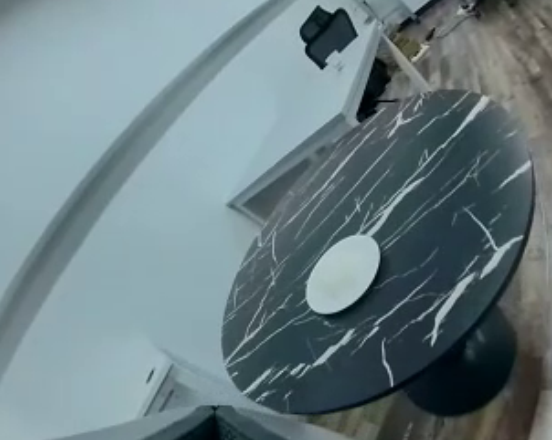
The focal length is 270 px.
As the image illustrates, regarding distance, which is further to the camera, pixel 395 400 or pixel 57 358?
pixel 57 358

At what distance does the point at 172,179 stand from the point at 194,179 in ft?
0.453

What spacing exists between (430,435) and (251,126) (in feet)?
6.578

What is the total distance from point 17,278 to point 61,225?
35.4 centimetres

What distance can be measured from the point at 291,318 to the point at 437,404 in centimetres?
70.6

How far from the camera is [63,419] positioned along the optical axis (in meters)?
0.889

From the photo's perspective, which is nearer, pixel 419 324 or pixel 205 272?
pixel 419 324

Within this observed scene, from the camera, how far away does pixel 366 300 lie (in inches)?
15.52

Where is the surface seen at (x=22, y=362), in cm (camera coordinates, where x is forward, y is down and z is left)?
(87.4, 66.6, 121.1)

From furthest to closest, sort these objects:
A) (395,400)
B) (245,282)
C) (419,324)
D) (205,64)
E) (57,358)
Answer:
(205,64) > (57,358) > (395,400) > (245,282) > (419,324)

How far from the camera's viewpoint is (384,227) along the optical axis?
0.469 m

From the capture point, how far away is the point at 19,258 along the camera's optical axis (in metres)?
0.963

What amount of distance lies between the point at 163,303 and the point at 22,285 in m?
0.750

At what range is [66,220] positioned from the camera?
1.191 meters

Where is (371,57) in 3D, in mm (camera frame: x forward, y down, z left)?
(1267, -774, -472)

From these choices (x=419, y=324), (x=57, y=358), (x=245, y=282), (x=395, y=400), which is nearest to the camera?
(x=419, y=324)

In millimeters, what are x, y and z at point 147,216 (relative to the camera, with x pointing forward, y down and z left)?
(1442, -35, 714)

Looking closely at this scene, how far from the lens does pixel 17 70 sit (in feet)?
3.801

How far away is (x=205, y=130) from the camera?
5.936ft

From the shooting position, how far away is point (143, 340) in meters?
1.236

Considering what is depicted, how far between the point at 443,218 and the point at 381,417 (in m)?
0.896

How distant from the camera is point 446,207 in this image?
384 mm

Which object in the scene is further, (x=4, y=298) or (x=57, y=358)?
(x=57, y=358)
